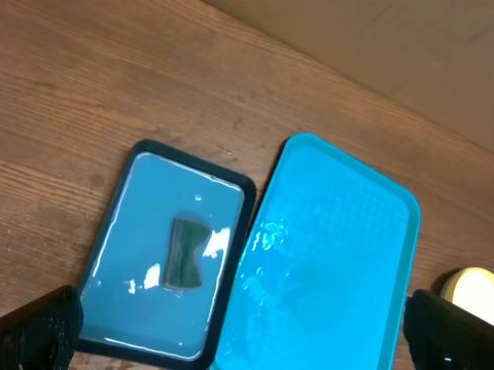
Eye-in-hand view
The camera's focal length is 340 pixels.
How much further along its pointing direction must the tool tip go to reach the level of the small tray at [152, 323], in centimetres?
24.2 centimetres.
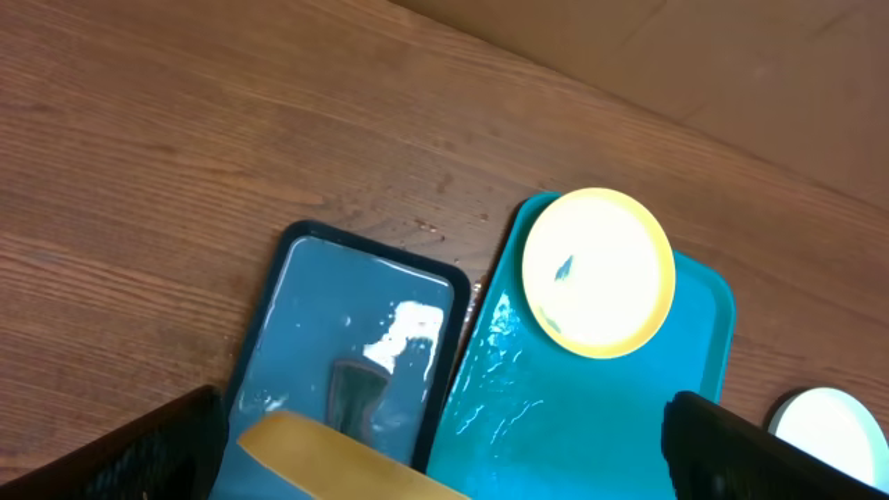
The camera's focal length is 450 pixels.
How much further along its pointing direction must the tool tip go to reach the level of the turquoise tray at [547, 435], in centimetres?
27.0 centimetres.
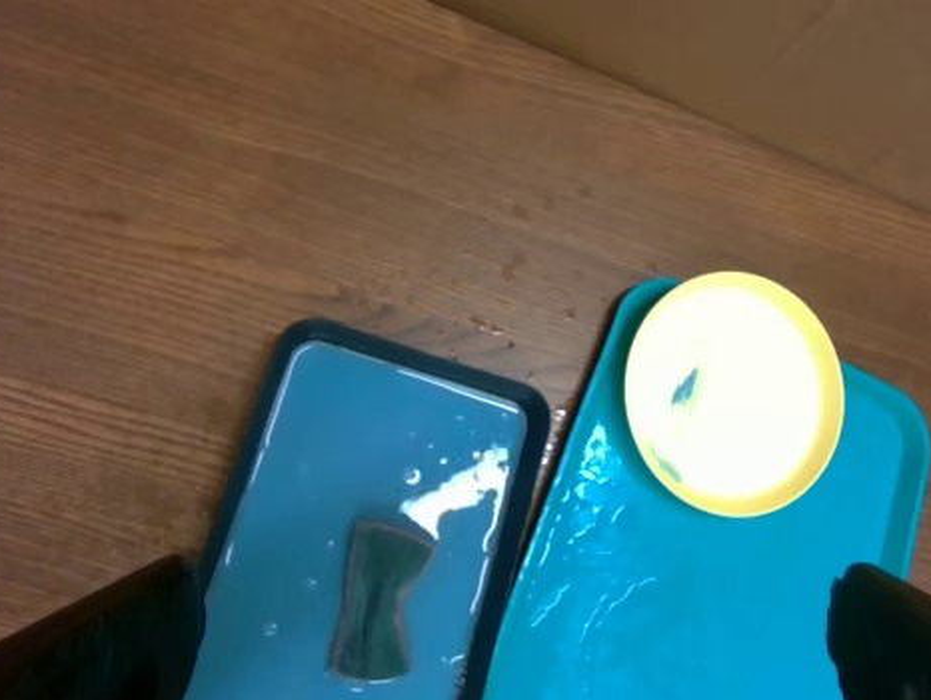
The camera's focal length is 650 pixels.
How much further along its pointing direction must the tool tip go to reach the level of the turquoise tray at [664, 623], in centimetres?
27.2 centimetres.
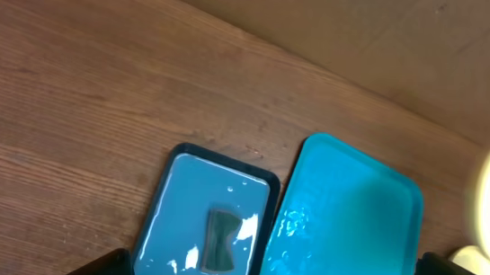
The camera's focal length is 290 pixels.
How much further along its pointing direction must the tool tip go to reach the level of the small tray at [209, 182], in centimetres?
35.5 centimetres.
